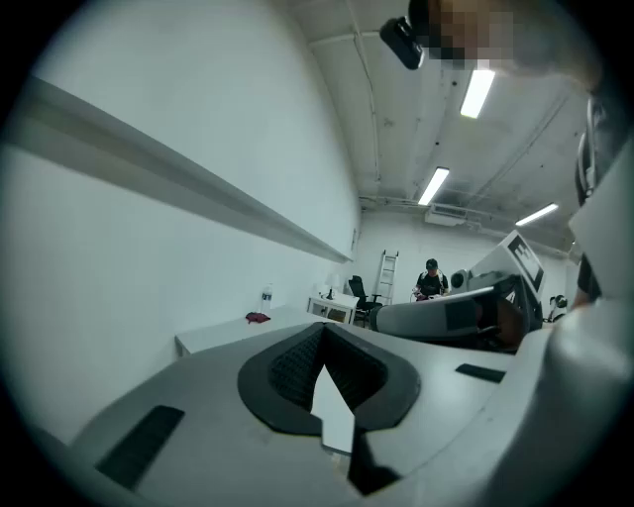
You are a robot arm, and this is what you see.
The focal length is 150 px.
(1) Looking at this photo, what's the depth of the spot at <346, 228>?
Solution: 2.53 m
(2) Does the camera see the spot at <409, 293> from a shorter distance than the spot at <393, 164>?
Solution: no
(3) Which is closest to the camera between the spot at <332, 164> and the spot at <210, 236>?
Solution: the spot at <210, 236>
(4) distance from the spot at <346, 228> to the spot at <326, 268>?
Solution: 0.78 m
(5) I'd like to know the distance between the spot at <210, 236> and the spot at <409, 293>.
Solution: 4.48 m
